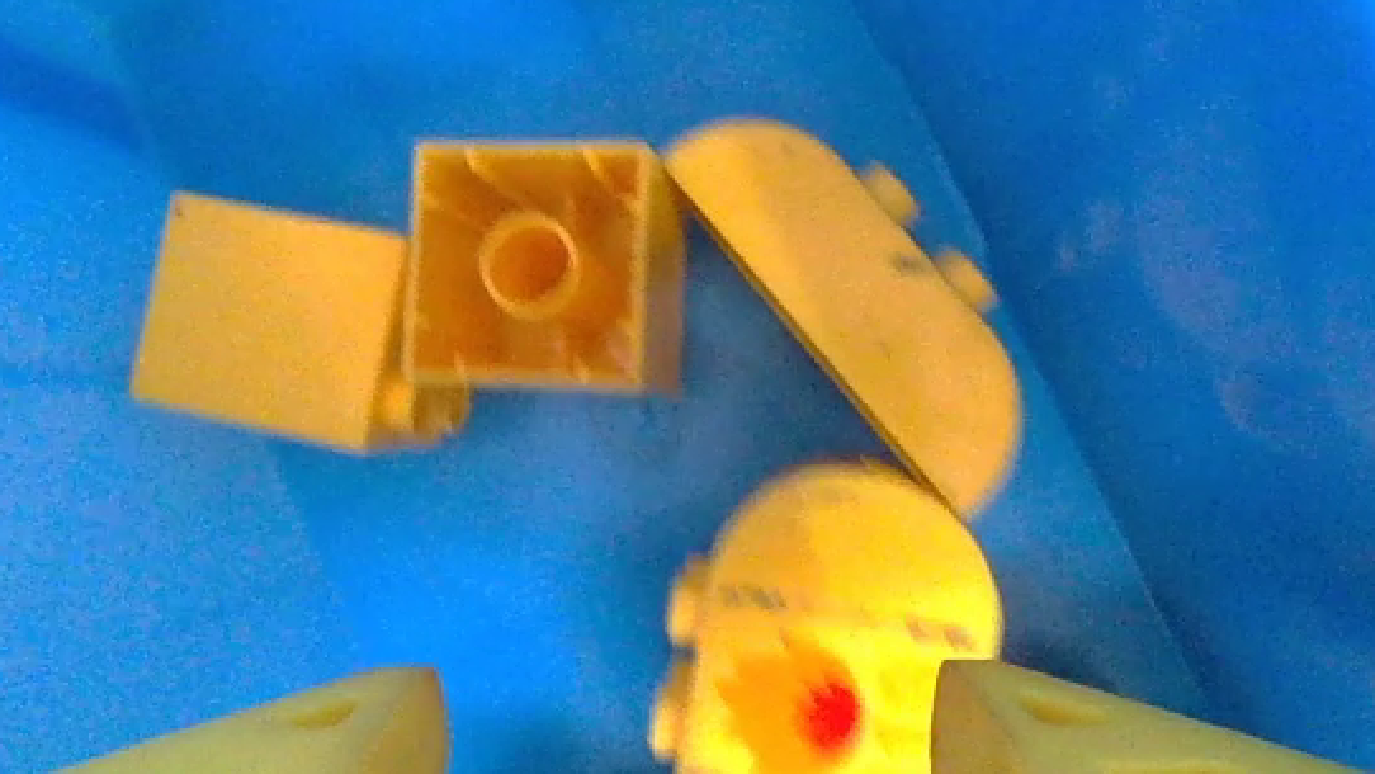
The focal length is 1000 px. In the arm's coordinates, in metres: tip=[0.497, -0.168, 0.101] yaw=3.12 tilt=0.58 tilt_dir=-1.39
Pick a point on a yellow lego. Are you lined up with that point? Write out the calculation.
Yellow lego: pixel (546, 267)
Where the gripper would land: (723, 644)
Error right in the image: about -0.025 m
Error up in the image: about 0.051 m
Image right, in the arm's axes = (cos(yaw), sin(yaw)) = (cos(3.12), sin(3.12)) = (-1.000, 0.022)
Image up, in the arm's axes = (-sin(yaw), cos(yaw)) = (-0.022, -1.000)
Move = error right * image right + error up * image up = -0.025 * (-1.000, 0.022) + 0.051 * (-0.022, -1.000) = (0.024, -0.052) m
Goal = tip + move = (0.497, -0.168) + (0.024, -0.052) = (0.521, -0.220) m
Distance to move = sqrt(0.024^2 + (-0.052)^2) = 0.057 m
Lined up (within 0.02 m)? 0.057 >= 0.02, so no
